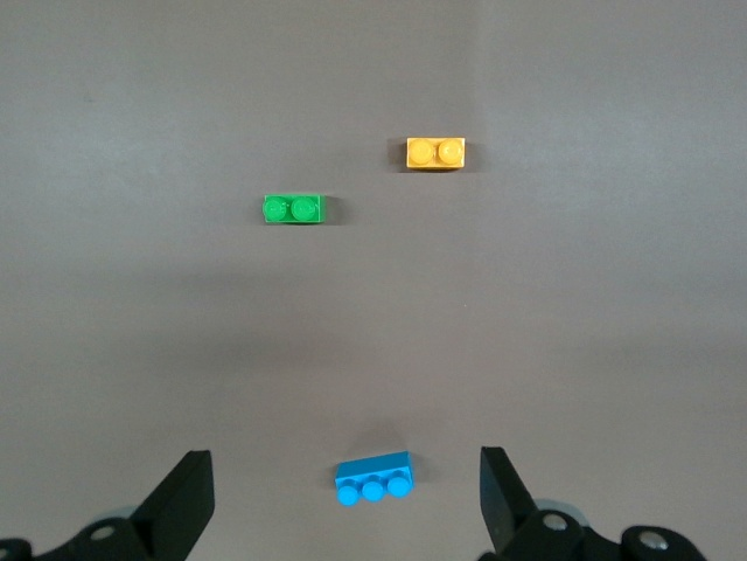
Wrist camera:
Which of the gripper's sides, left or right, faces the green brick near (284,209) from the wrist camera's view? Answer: Left
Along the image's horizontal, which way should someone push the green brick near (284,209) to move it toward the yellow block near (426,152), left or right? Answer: Right
